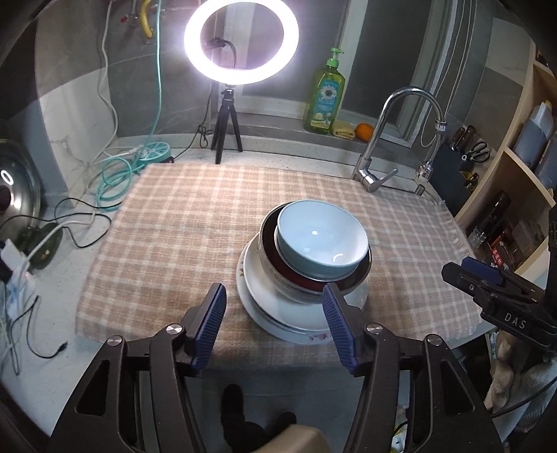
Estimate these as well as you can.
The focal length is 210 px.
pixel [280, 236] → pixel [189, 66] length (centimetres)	55.8
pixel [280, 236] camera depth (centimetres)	22.2
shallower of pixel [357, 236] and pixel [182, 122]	pixel [357, 236]
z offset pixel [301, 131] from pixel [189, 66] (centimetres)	18.4
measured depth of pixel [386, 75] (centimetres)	55.4
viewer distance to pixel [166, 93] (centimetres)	47.6
